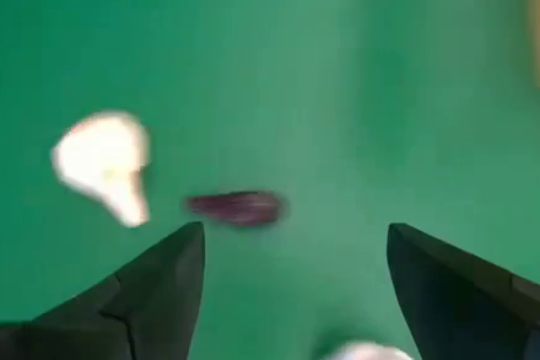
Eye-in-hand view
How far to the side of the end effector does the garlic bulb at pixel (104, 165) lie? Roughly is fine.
About 94 mm to the left, I think.
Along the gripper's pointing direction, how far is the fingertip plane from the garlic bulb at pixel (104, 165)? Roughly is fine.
I'd say 106 mm.
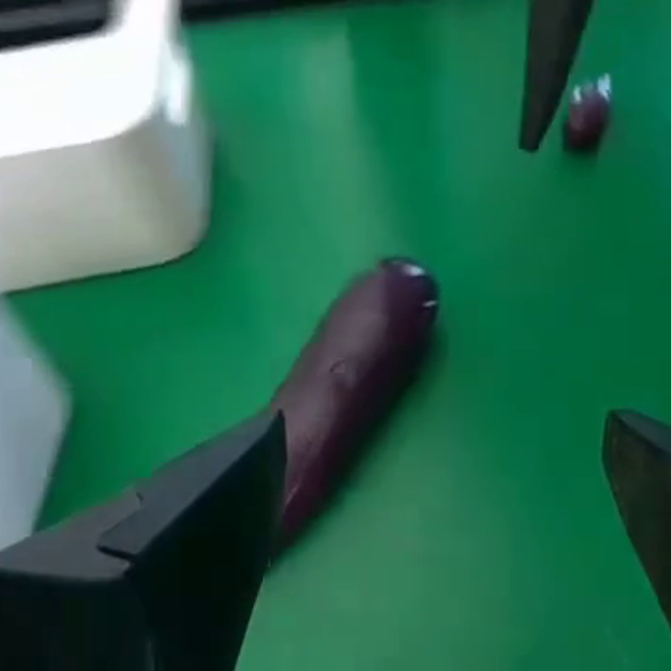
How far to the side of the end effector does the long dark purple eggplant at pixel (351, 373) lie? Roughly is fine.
About 26 mm to the left, I think.
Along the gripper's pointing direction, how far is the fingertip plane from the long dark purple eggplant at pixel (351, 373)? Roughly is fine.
I'd say 108 mm.
